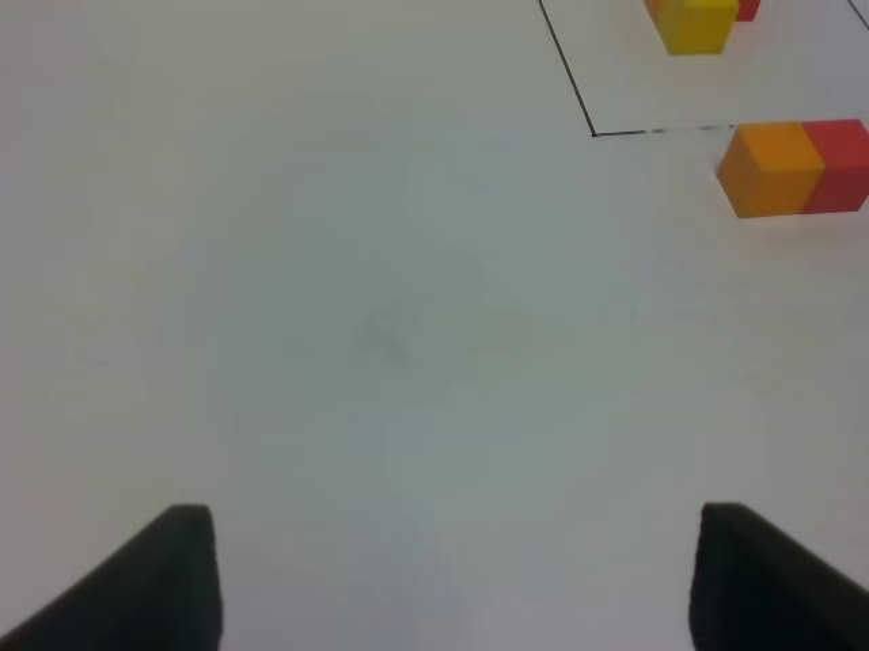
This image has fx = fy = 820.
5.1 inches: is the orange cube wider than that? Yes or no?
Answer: no
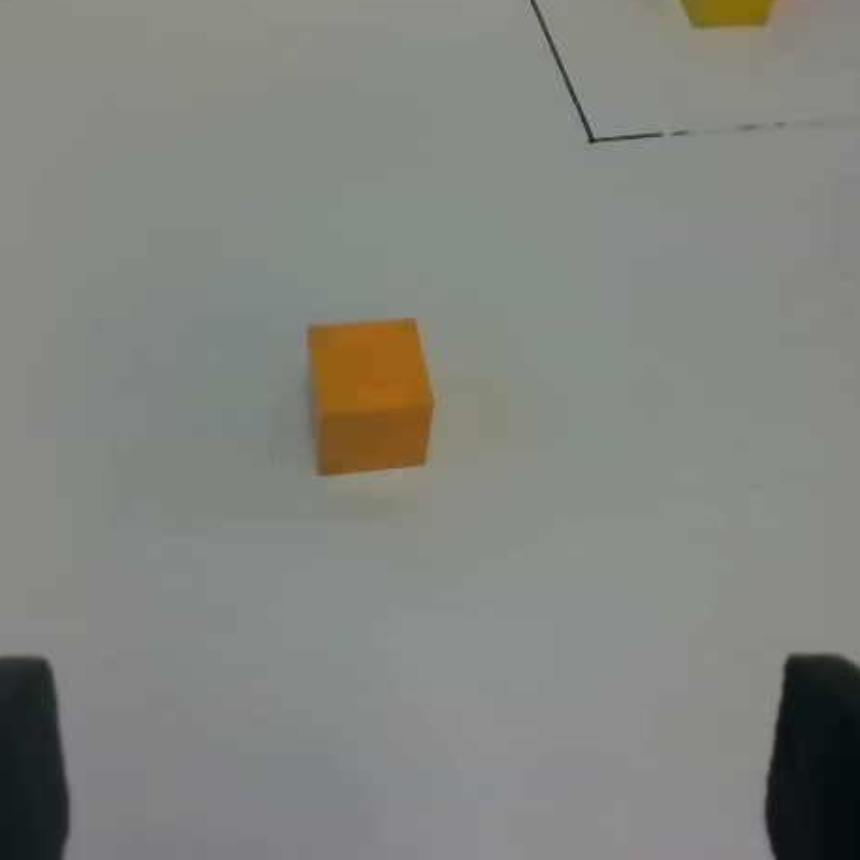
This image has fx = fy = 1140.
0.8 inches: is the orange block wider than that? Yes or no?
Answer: yes
